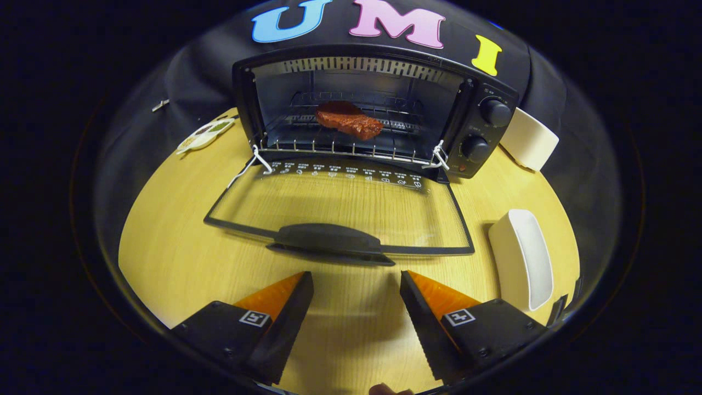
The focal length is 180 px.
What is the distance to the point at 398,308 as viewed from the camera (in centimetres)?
13.8

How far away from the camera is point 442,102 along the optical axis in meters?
0.174

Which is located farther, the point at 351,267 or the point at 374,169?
the point at 374,169

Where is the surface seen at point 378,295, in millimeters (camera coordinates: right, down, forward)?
(21, 98, 148)

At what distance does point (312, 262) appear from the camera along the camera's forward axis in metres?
0.168

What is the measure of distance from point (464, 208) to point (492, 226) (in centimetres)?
5.3

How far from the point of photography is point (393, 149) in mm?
227

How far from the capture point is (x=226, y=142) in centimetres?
29.8

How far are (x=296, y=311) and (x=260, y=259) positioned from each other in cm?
9.8

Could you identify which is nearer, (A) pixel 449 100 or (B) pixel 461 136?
(A) pixel 449 100

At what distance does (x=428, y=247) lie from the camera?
15.2 centimetres

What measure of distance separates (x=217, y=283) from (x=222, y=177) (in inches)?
7.36

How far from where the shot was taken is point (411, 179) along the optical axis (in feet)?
0.790

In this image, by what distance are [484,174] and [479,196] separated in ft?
0.283

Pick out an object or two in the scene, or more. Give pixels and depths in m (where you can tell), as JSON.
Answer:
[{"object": "open toaster oven", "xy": [373, 109]}, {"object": "door", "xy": [340, 206], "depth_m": 0.207}]

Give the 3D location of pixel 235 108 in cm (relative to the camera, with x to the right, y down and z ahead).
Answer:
(-45.6, -41.2, 46.2)

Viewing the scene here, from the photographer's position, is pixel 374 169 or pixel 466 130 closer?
pixel 466 130

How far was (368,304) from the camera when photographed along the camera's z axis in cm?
14.1
